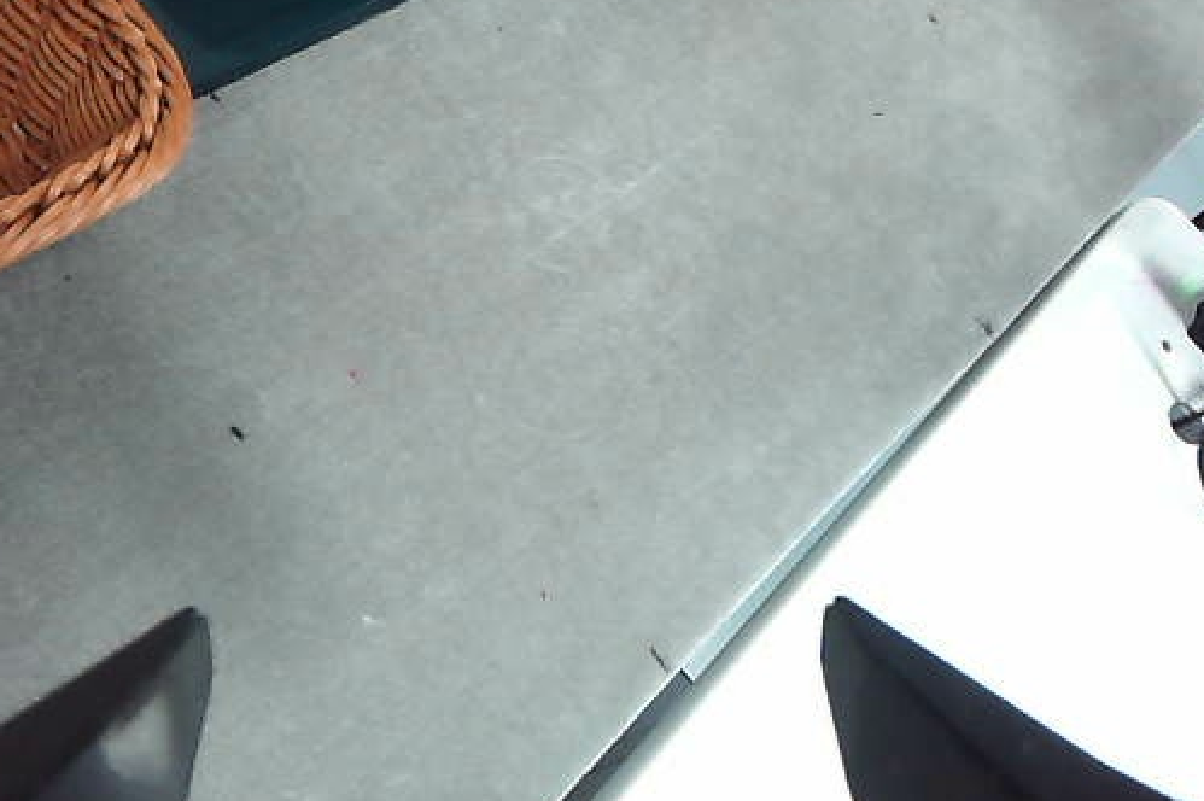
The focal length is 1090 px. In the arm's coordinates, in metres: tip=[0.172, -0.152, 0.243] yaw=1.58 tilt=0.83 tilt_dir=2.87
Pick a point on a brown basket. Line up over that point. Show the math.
Brown basket: at (6, 97)
Spot straight below the gripper: (298, 786)
Offset right in the image: about -0.109 m
Offset up in the image: about 0.199 m
Image right, in the arm's axes = (cos(yaw), sin(yaw)) = (cos(1.58), sin(1.58)) = (-0.009, 1.000)
Image up, in the arm's axes = (-sin(yaw), cos(yaw)) = (-1.000, -0.009)
Move = offset right * image right + offset up * image up = -0.109 * (-0.009, 1.000) + 0.199 * (-1.000, -0.009) = (-0.198, -0.111) m
Goal = tip + move = (0.172, -0.152) + (-0.198, -0.111) = (-0.026, -0.263) m
Length of the move = sqrt((-0.198)^2 + (-0.111)^2) = 0.227 m
Lined up before the move (within 0.02 m)? 0.227 >= 0.02, so no
